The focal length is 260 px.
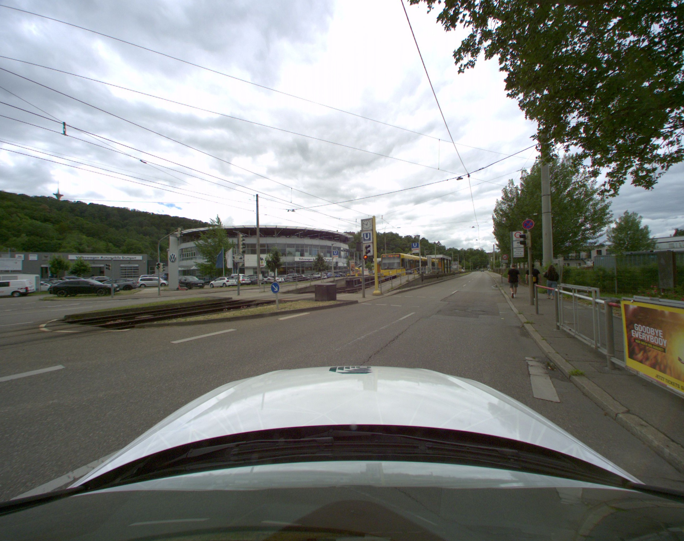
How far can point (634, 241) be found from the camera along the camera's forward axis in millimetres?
40828

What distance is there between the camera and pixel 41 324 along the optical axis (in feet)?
27.2

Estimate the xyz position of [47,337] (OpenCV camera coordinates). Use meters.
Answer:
(-6.95, 1.56, 5.93)

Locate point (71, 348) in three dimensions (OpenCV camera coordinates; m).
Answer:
(-5.29, 1.51, 4.92)

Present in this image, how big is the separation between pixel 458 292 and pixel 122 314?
1904 cm

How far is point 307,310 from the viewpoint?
954 centimetres

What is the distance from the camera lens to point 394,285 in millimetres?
19697

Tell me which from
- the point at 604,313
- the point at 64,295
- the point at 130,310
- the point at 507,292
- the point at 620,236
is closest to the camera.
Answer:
the point at 604,313

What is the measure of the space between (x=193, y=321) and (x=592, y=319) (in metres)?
8.84

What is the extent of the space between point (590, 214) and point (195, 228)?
225 feet

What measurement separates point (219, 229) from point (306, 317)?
170ft

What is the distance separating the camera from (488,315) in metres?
8.45

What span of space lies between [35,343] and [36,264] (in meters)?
79.4

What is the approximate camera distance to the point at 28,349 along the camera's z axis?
16.0 ft

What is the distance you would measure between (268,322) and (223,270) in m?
47.6

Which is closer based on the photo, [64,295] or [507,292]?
[507,292]

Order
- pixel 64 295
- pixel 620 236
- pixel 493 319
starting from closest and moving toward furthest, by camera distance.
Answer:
1. pixel 493 319
2. pixel 64 295
3. pixel 620 236

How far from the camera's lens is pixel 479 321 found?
7.39m

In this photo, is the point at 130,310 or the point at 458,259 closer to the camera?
the point at 130,310

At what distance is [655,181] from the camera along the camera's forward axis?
11.5m

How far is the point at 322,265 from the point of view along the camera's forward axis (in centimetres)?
5155

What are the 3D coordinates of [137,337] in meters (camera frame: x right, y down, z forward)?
(-4.72, 1.52, 5.79)

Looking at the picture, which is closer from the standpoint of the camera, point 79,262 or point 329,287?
point 329,287
